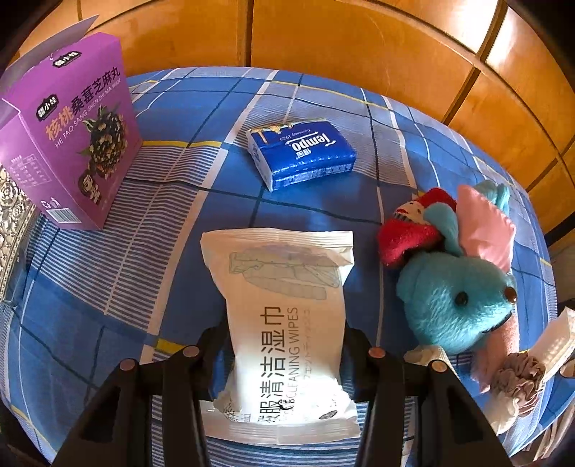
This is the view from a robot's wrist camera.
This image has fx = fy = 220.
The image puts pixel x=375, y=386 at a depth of 2.4in.
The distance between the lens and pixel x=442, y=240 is 4.3in.
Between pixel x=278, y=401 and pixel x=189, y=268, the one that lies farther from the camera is pixel x=189, y=268.
